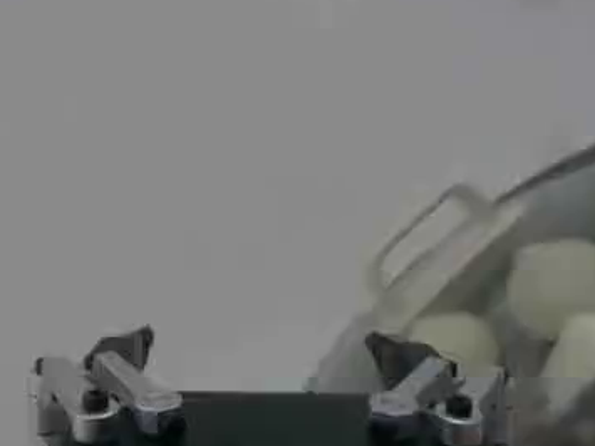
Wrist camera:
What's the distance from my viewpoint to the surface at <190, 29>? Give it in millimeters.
About 578 mm

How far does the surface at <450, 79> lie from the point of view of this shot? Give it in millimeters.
About 632 mm

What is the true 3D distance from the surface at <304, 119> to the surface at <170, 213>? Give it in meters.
About 0.177 m

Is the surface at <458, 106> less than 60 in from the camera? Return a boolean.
True

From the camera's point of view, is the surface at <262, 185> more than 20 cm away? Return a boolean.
True

